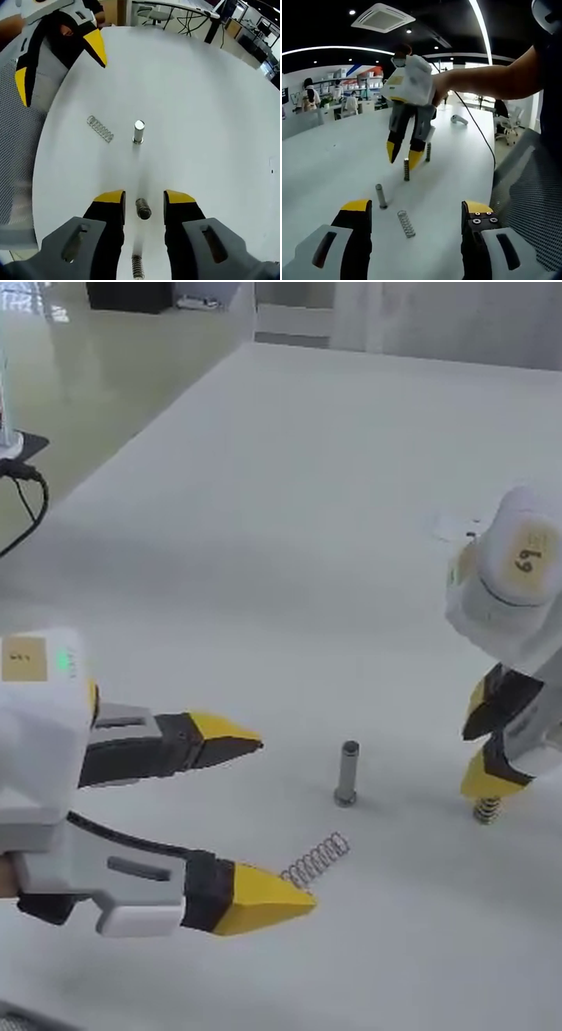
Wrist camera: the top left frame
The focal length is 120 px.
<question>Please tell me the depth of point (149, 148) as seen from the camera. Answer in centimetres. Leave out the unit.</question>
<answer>19.4</answer>
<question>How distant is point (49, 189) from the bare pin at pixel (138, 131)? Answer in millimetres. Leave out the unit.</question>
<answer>183</answer>
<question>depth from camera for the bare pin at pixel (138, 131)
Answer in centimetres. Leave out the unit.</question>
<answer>14.7</answer>
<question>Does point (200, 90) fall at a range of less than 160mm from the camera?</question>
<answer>No</answer>
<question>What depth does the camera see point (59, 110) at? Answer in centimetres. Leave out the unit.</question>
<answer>20.4</answer>
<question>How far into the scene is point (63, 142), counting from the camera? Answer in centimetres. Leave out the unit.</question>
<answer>18.7</answer>
